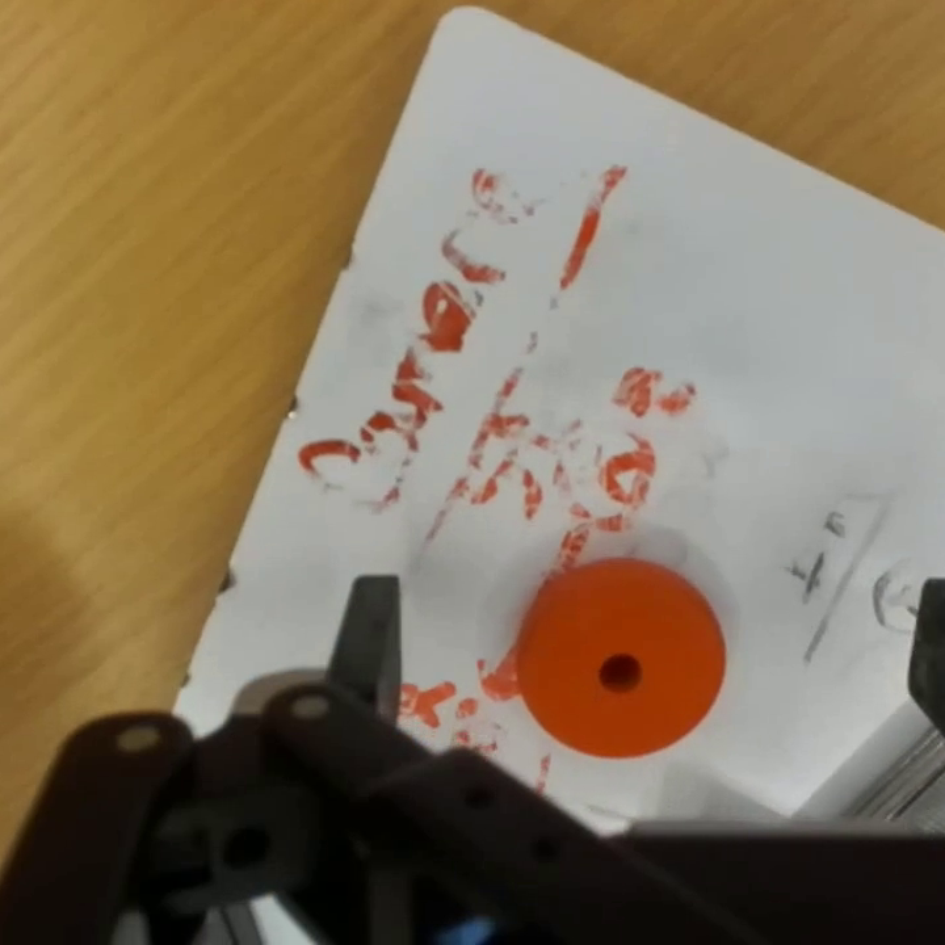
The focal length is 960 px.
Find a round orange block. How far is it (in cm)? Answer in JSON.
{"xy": [617, 645], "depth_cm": 17.0}
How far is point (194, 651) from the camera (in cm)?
18.4
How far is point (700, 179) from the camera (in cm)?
16.1
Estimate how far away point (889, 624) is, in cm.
18.5
